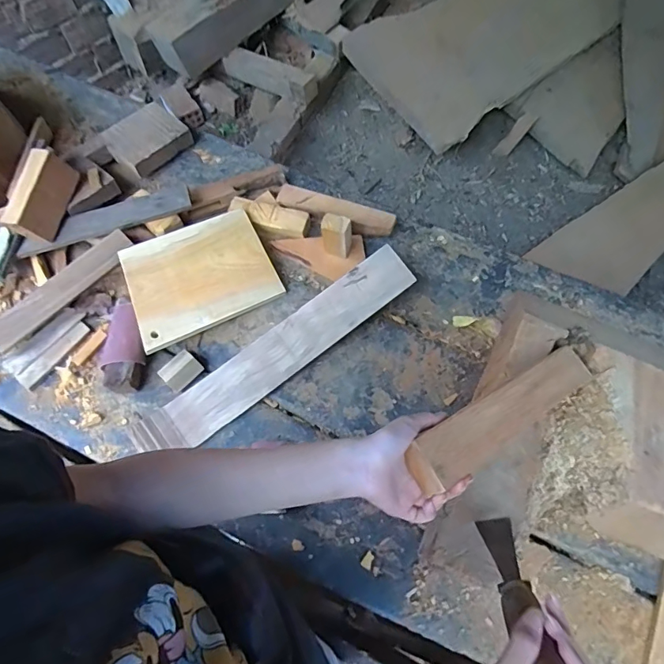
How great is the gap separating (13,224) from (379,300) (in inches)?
24.34

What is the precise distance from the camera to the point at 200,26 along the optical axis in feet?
5.593

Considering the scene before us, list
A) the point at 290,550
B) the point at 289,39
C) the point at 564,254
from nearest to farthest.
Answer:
the point at 290,550, the point at 564,254, the point at 289,39

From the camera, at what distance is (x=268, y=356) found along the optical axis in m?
0.757

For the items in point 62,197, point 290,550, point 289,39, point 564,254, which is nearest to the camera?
point 290,550

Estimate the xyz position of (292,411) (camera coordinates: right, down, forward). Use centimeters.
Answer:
(-6.5, 12.9, 75.1)

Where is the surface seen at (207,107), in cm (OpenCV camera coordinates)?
(-51.1, -92.1, 190.2)

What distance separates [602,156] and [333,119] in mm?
1056

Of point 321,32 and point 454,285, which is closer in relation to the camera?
point 454,285

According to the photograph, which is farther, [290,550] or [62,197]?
[62,197]

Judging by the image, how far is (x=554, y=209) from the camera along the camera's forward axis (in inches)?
67.96

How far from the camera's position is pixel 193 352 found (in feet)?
2.544

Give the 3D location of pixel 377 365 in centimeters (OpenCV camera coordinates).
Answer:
(7.7, 5.7, 77.9)

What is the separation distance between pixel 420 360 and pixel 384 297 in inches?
4.80

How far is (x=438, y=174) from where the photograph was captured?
5.973 feet

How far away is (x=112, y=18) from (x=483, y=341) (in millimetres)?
1781

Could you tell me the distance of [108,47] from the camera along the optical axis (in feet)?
5.791

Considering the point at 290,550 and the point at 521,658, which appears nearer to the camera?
the point at 521,658

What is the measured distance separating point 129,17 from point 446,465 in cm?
191.8

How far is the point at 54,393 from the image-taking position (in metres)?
0.762

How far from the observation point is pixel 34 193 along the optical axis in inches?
31.17

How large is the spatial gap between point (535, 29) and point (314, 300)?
1.765m

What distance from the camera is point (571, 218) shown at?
170.2cm
